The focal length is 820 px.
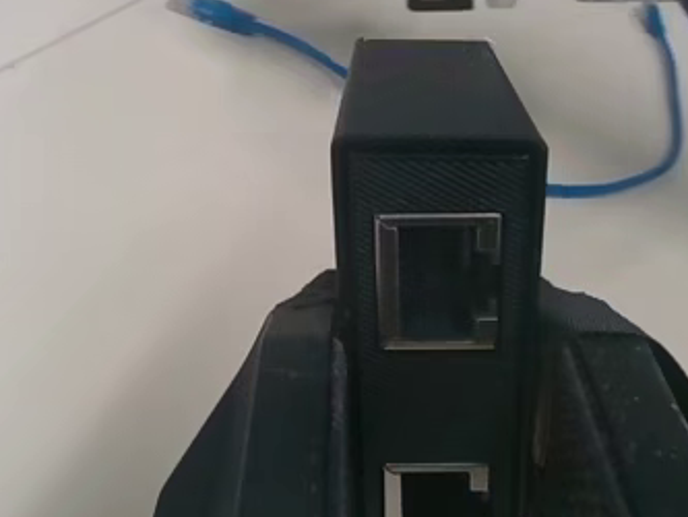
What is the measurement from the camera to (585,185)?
38.3 centimetres

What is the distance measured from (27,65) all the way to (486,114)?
11.43 inches

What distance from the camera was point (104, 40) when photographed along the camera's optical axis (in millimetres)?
352

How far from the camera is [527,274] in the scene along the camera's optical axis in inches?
3.01

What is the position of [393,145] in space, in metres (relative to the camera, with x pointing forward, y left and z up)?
(0.074, -0.005, 0.010)

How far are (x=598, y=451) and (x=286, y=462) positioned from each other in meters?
0.025

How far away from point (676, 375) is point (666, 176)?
0.367 meters

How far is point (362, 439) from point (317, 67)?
12.76 inches

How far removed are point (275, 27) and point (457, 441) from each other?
0.336 metres

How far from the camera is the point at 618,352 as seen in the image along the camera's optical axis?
0.075 meters

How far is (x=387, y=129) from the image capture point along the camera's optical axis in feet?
0.250

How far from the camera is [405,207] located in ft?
0.247

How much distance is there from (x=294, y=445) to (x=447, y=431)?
0.021 metres

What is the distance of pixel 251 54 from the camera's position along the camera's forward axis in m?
0.377

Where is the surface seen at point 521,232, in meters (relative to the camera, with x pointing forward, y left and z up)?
(0.075, -0.016, 0.002)

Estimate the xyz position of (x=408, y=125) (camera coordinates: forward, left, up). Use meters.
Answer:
(0.077, -0.006, 0.013)

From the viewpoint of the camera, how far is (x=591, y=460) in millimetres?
65

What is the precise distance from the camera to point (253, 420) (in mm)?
68
